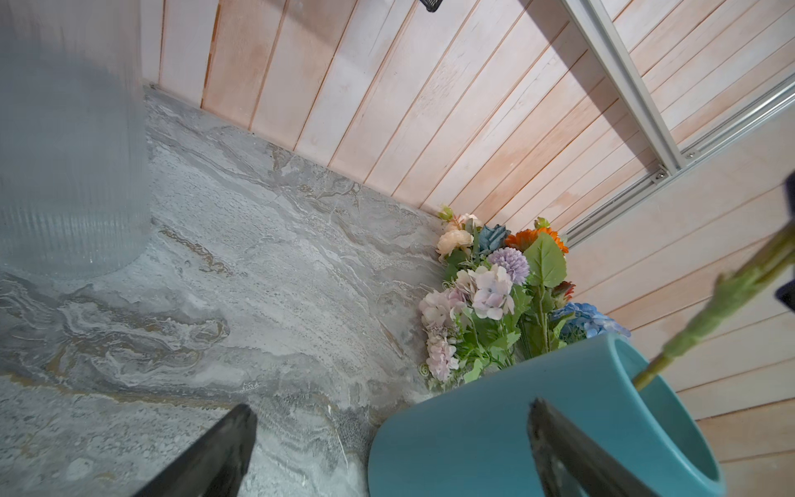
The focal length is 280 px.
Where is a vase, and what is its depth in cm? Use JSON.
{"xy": [451, 447], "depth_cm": 18.3}
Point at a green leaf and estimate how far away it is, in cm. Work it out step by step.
Position in the image: (545, 254)
Endpoints: (542, 232), (548, 287)
Size in pixels = sqrt((548 - 542)^2 + (287 - 232)^2) = 55 px
Physical size: about 8.8 cm
Distance = focal length * physical size / size in pixels = 280 * 8.8 / 55 = 44.8 cm
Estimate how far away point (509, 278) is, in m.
0.360
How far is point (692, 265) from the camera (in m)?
0.622
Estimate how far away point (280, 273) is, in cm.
30.7
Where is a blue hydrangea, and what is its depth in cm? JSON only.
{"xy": [589, 323], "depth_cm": 54.4}
